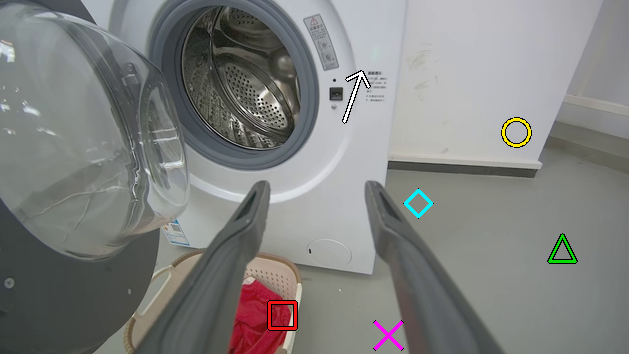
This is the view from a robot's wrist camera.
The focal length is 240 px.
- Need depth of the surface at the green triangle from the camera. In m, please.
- 0.680 metres, roughly.
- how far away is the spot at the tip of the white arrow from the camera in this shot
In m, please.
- It's 0.369 metres away.
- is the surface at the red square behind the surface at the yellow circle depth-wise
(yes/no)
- No.
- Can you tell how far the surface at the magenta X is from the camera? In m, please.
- Estimated at 0.530 metres.
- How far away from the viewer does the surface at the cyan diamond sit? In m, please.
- 0.898 metres or so.
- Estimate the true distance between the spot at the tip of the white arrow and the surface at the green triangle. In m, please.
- It comes to 0.824 metres.
